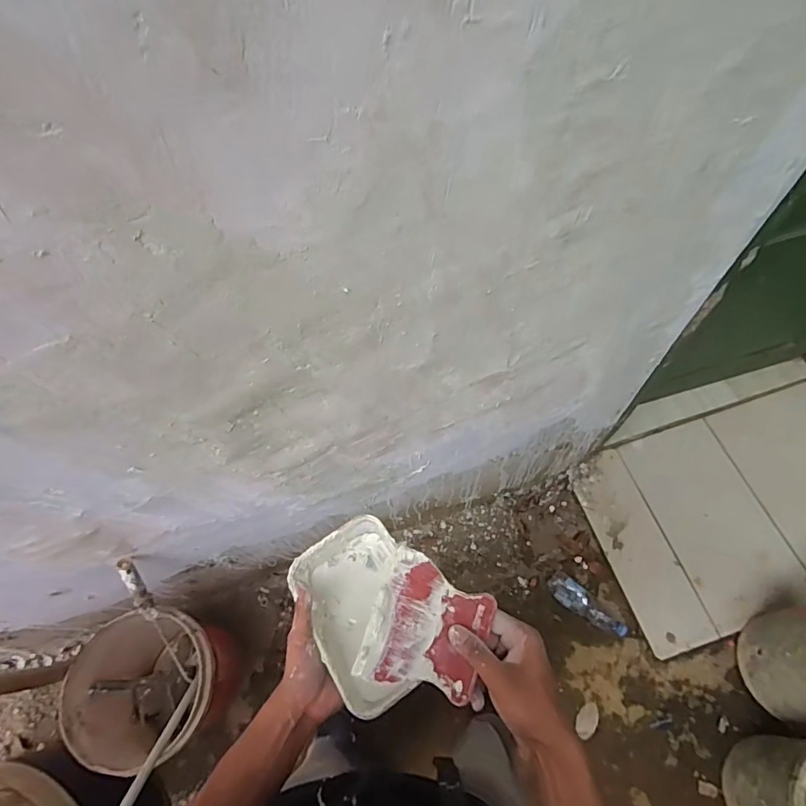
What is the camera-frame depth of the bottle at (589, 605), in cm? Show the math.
Edges: (550, 580), (626, 637)
Real size parallel to the image plane ≈ 27.3 cm
Size in pixels = sqrt((626 - 550)^2 + (637 - 580)^2) = 95 px
Focal length ≈ 480 px
Depth = focal length * real size / size in pixels = 480 * 27.3 / 95 = 137.9 cm
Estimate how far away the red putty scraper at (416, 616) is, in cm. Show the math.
Edges: (424, 554), (378, 684)
Real size parallel to the image plane ≈ 13.0 cm
Size in pixels = sqrt((424 - 378)^2 + (684 - 554)^2) = 138 px
Depth = focal length * real size / size in pixels = 480 * 13.0 / 138 = 45.2 cm
